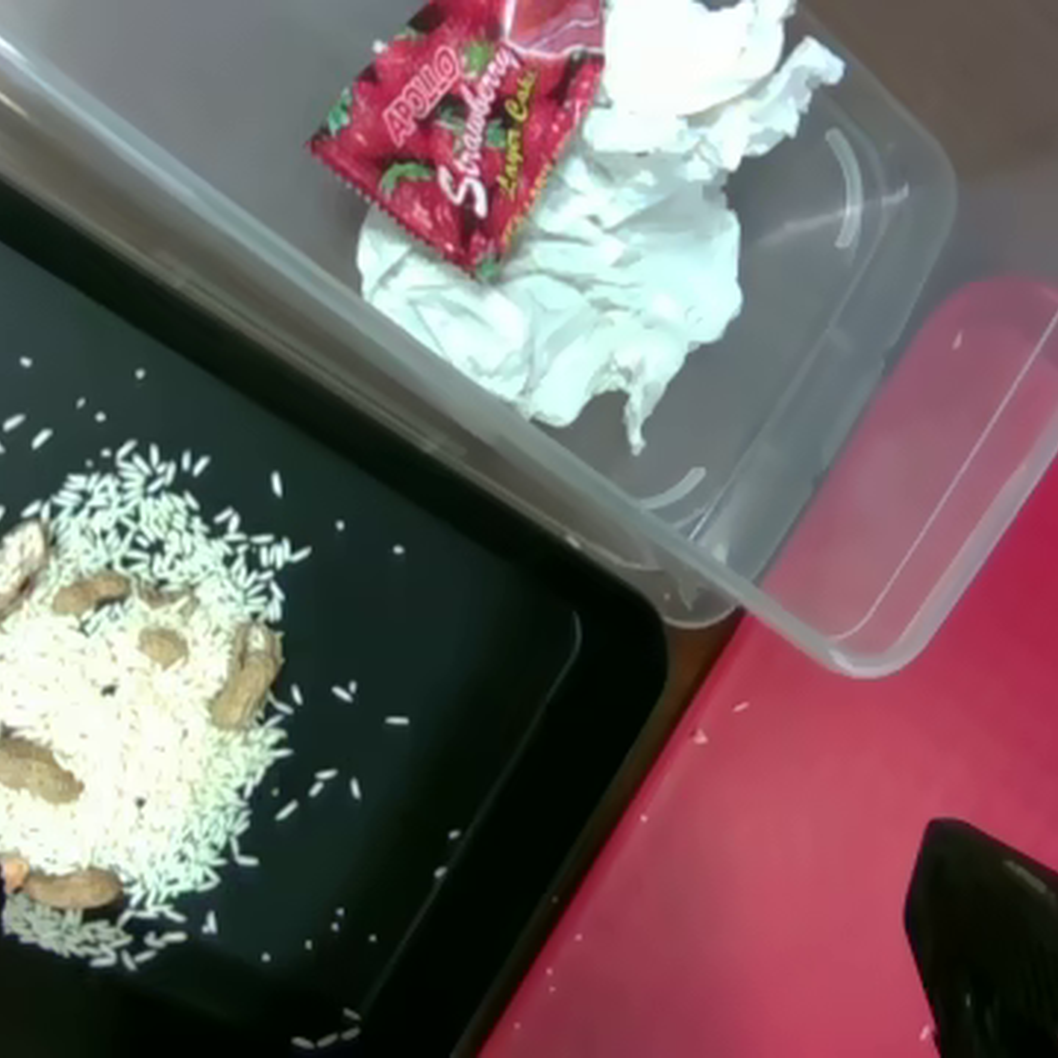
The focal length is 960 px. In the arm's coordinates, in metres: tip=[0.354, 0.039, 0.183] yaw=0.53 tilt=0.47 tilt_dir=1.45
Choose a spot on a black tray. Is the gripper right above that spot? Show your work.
Black tray: pixel (454, 636)
Going straight down, the gripper lands at: (257, 591)
Offset right in the image ≈ 0.061 m
Offset up in the image ≈ -0.017 m
Image right, in the arm's axes = (cos(yaw), sin(yaw)) = (cos(0.53), sin(0.53)) = (0.863, 0.506)
Image up, in the arm's axes = (-sin(yaw), cos(yaw)) = (-0.506, 0.863)
Move = offset right × image right + offset up × image up = 0.061 × (0.863, 0.506) + (-0.017) × (-0.506, 0.863) = (0.061, 0.016) m
Target = tip + move = (0.354, 0.039) + (0.061, 0.016) = (0.415, 0.055) m
Distance to move = √(0.061² + 0.016²) = 0.063 m
Lined up (within 0.02 m)? 0.063 ≥ 0.02, so no
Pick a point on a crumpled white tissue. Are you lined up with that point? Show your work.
Crumpled white tissue: pixel (586, 251)
Going straight down, the gripper lands at: (257, 591)
Offset right in the image ≈ 0.093 m
Offset up in the image ≈ 0.100 m
Image right, in the arm's axes = (cos(yaw), sin(yaw)) = (cos(0.53), sin(0.53)) = (0.863, 0.506)
Image up, in the arm's axes = (-sin(yaw), cos(yaw)) = (-0.506, 0.863)
Move = offset right × image right + offset up × image up = 0.093 × (0.863, 0.506) + 0.100 × (-0.506, 0.863) = (0.030, 0.133) m
Target = tip + move = (0.354, 0.039) + (0.030, 0.133) = (0.384, 0.172) m
Distance to move = √(0.030² + 0.133²) = 0.136 m
Lined up (within 0.02 m)? 0.136 ≥ 0.02, so no
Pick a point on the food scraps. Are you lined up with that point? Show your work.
Food scraps: pixel (86, 747)
Going straight down, the gripper lands at: (257, 591)
Offset right in the image ≈ -0.048 m
Offset up in the image ≈ -0.042 m
Image right, in the arm's axes = (cos(yaw), sin(yaw)) = (cos(0.53), sin(0.53)) = (0.863, 0.506)
Image up, in the arm's axes = (-sin(yaw), cos(yaw)) = (-0.506, 0.863)
Move = offset right × image right + offset up × image up = -0.048 × (0.863, 0.506) + (-0.042) × (-0.506, 0.863) = (-0.020, -0.061) m
Target = tip + move = (0.354, 0.039) + (-0.020, -0.061) = (0.334, -0.022) m
Distance to move = √((-0.020)² + (-0.061)²) = 0.064 m
Lined up (within 0.02 m)? 0.064 ≥ 0.02, so no
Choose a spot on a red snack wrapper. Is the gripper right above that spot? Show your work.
Red snack wrapper: pixel (459, 119)
Going straight down, the gripper lands at: (257, 591)
Offset right in the image ≈ 0.050 m
Offset up in the image ≈ 0.128 m
Image right, in the arm's axes = (cos(yaw), sin(yaw)) = (cos(0.53), sin(0.53)) = (0.863, 0.506)
Image up, in the arm's axes = (-sin(yaw), cos(yaw)) = (-0.506, 0.863)
Move = offset right × image right + offset up × image up = 0.050 × (0.863, 0.506) + 0.128 × (-0.506, 0.863) = (-0.022, 0.136) m
Target = tip + move = (0.354, 0.039) + (-0.022, 0.136) = (0.332, 0.175) m
Distance to move = √((-0.022)² + 0.136²) = 0.138 m
Lined up (within 0.02 m)? 0.138 ≥ 0.02, so no
